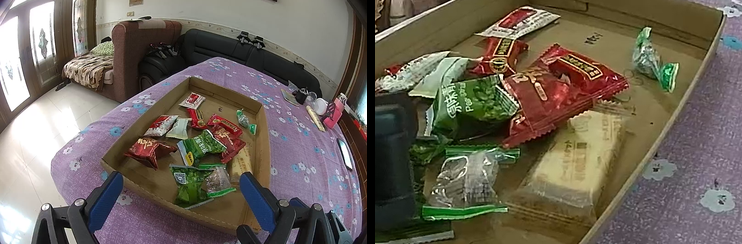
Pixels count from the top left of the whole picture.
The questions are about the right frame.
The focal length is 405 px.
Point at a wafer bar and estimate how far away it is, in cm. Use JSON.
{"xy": [574, 167], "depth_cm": 20.2}
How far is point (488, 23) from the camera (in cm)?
36.0
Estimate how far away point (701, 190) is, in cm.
20.5
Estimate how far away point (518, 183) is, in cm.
21.0
